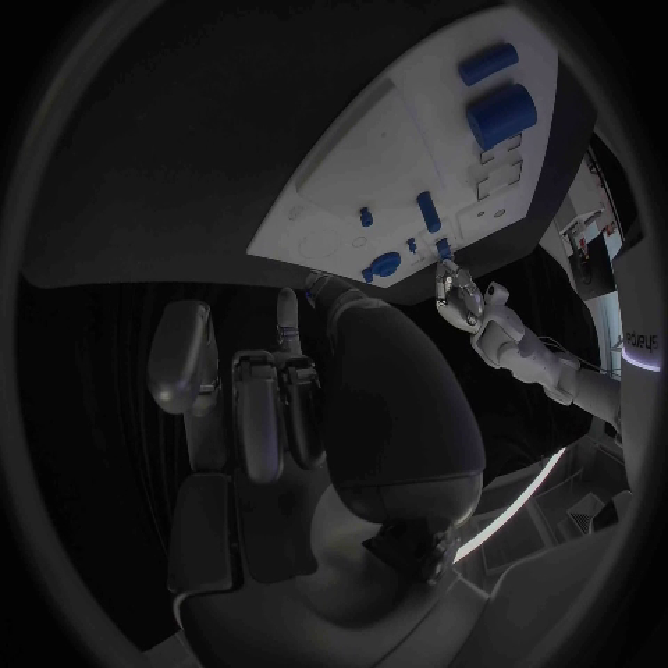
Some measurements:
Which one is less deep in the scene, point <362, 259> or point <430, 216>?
point <430, 216>
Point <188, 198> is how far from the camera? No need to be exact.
about 129 mm
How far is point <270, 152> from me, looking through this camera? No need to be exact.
about 124 mm
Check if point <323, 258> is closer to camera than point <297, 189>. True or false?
false
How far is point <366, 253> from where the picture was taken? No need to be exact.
about 309 mm
